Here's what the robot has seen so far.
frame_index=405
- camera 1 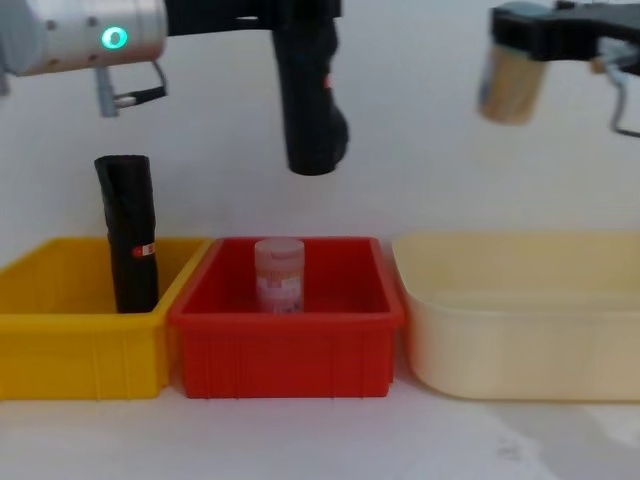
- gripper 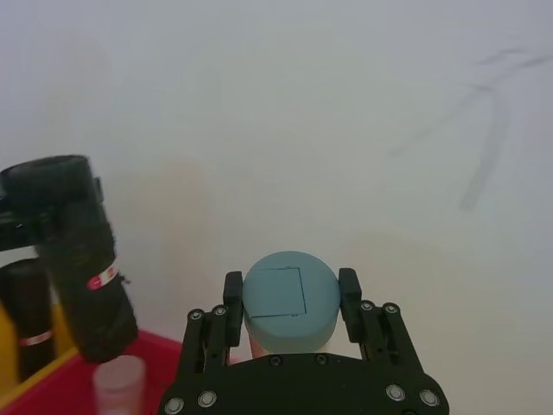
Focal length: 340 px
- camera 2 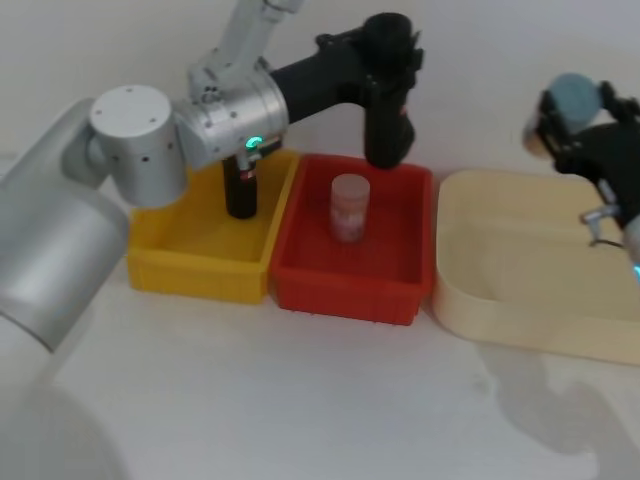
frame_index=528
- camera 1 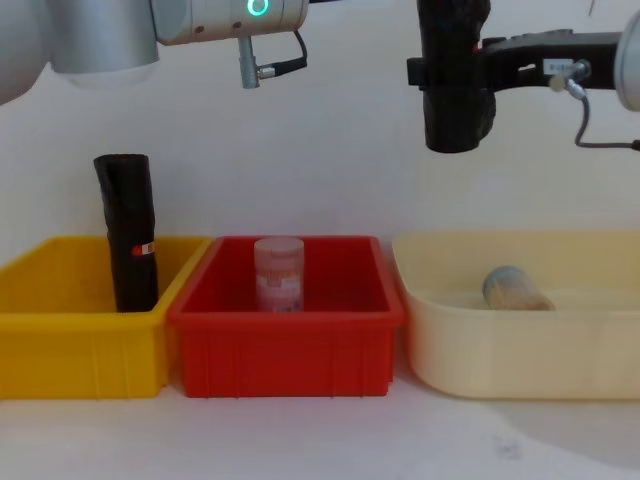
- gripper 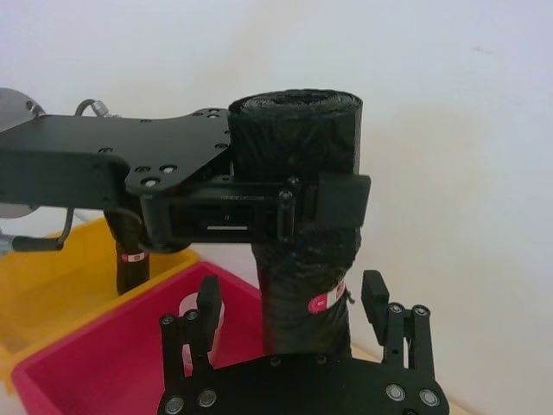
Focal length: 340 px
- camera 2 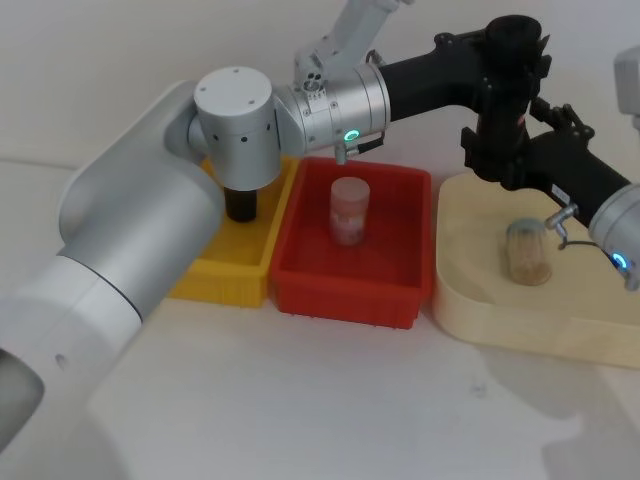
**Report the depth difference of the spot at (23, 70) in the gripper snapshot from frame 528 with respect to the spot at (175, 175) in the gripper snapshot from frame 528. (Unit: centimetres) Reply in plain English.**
Behind the spot at (175, 175) in the gripper snapshot from frame 528, at a greater camera distance, sits the spot at (23, 70) in the gripper snapshot from frame 528, by 50.5 centimeters.

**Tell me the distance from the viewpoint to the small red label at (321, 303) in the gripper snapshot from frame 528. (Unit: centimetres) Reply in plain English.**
The depth at the small red label at (321, 303) in the gripper snapshot from frame 528 is 15.1 centimeters.

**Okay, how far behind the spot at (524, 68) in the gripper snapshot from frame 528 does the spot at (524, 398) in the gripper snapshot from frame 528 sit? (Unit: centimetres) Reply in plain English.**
Taking the spot at (524, 68) in the gripper snapshot from frame 528 as the reference, the spot at (524, 398) in the gripper snapshot from frame 528 is farther away by 6.3 centimeters.

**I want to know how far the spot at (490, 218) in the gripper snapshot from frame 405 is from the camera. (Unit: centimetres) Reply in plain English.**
The camera's distance to the spot at (490, 218) in the gripper snapshot from frame 405 comes out to 31.6 centimeters.

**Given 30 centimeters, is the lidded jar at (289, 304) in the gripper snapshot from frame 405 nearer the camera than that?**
Yep.

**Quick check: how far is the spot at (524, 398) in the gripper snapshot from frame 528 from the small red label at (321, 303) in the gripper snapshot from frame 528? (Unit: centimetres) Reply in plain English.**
The 3D distance between the spot at (524, 398) in the gripper snapshot from frame 528 and the small red label at (321, 303) in the gripper snapshot from frame 528 comes to 29.0 centimeters.

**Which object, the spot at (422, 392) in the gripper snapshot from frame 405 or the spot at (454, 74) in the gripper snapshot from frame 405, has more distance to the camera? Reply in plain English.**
Out of the spot at (422, 392) in the gripper snapshot from frame 405 and the spot at (454, 74) in the gripper snapshot from frame 405, the one further from the camera is the spot at (454, 74) in the gripper snapshot from frame 405.

